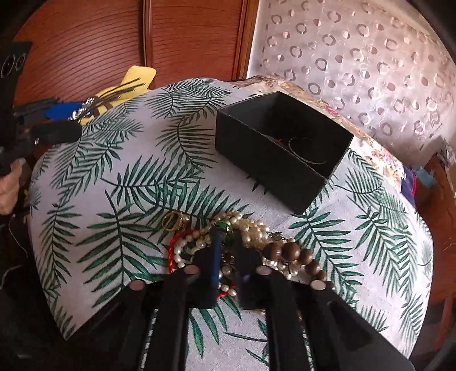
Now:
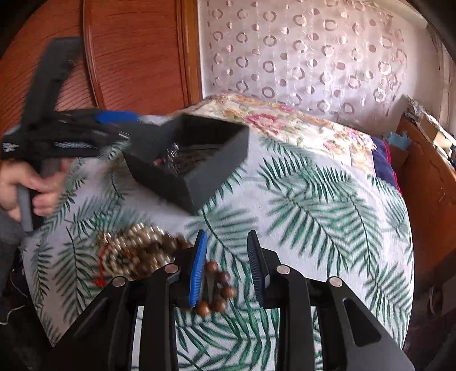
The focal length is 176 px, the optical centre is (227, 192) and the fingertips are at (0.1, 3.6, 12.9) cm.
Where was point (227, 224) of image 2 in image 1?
[327, 232]
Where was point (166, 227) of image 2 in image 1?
[268, 223]
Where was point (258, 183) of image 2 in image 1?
[347, 194]
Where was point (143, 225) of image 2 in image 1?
[243, 217]
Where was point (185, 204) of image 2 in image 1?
[294, 201]
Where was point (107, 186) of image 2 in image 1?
[172, 147]
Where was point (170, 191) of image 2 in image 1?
[282, 182]
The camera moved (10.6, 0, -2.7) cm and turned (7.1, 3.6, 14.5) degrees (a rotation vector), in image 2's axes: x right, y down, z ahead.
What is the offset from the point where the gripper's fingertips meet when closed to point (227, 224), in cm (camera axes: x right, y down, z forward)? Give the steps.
In image 1: (327, 232)
Lens distortion: too large to triangulate
Depth by eye: about 19.0 cm
Right of the camera = (x - centre x) * depth / focal length = (227 - 227) * 19.0 / 176 = 0.0 cm
Down from the camera = (y - centre y) * depth / focal length = (224 - 192) * 19.0 / 176 = 3.5 cm
Offset = (right, down, depth) - fingertips = (0.0, 3.5, 19.0) - (0.1, 3.6, 12.9) = (-0.1, -0.1, 6.1) cm
Is that point where the fingertips would close? no
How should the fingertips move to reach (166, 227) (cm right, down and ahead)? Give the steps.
In image 1: (268, 223)
Lens distortion: small
Corrected for the turn = (268, 223) rotated by (-7.1, -3.6, -14.5) degrees = (267, 235)
Shift in x = 267 - 166 = 101 px
Pixels from centre = 267 - 227 = 40 px
Depth = (focal length * move right - pixels from centre * move ahead) / shift = (176 * 10.6 - 40 * (-2.7)) / 101 = (1865.6 - (-108)) / 101 = 1973.6 / 101 = 19.5 cm
Right of the camera: about -7.2 cm
Down from the camera: about 4.2 cm
Offset = (right, down, depth) - fingertips = (-7.2, 4.2, 19.5) - (0.1, 3.6, 12.9) = (-7.3, 0.6, 6.6) cm
Is that point where the fingertips would close? no
